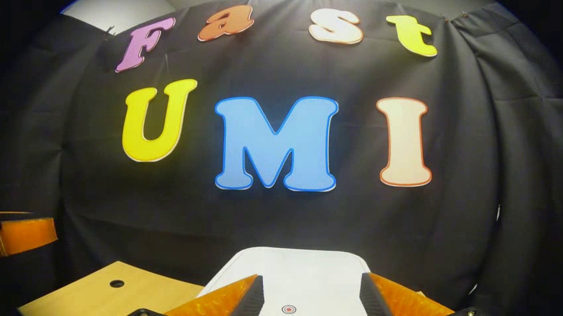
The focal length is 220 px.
The z-distance from the camera to the surface at <317, 121> is 21.8 inches.
Of the surface at <369, 249> and the small round button near <289, 309>, the more distant from the viewpoint is the surface at <369, 249>.
Seen from the camera, the surface at <183, 171> lies at a depth of 22.5 inches.
The distance separating the small round button near <289, 309> and the surface at <317, 121> is roughly 19.5 inches.
The distance from the camera to the surface at <193, 63> is 23.8 inches.
In camera coordinates, the surface at <219, 242> has a depth of 21.6 inches.
The scene depth at the surface at <161, 200> is 22.3 inches.
